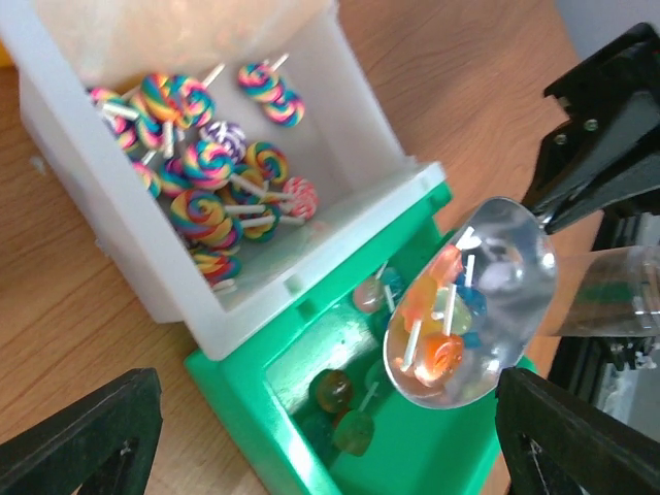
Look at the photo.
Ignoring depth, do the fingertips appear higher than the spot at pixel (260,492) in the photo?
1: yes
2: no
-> 1
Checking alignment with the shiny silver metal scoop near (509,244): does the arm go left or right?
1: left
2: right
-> 2
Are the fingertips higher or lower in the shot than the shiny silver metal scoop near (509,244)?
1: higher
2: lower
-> 2
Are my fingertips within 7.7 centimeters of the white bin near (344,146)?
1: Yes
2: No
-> 2
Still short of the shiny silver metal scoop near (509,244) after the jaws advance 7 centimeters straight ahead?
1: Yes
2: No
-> 1
